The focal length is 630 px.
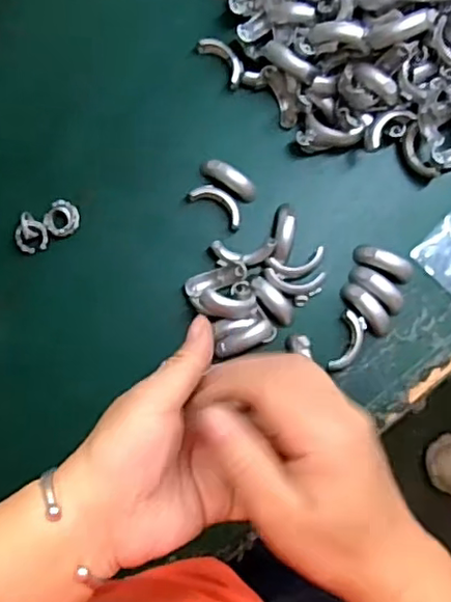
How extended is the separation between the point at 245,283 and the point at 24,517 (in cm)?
26.7

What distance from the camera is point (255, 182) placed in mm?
525

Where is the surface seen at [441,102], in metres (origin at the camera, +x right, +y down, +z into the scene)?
(0.172, -0.159, 0.512)

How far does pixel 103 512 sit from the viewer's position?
0.28 m

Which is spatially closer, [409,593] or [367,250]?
[409,593]

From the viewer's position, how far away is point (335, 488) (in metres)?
0.27

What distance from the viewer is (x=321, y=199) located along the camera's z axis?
20.81 inches

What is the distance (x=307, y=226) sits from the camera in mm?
521

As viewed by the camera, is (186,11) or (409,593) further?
(186,11)

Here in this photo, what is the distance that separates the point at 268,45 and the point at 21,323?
301 millimetres

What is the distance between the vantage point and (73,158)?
1.710ft

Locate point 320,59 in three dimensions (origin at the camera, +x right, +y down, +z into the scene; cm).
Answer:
(7.6, -19.4, 50.8)

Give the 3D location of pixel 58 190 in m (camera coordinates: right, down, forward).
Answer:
(-0.138, -0.092, 0.511)

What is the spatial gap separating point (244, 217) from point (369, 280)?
0.11 m

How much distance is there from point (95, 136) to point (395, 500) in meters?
0.38

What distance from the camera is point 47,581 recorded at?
272 mm

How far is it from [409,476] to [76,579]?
102.9 centimetres

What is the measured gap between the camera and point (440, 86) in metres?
0.51

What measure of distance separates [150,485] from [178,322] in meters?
0.23

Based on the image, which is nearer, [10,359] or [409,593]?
[409,593]

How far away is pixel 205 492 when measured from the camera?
0.32m
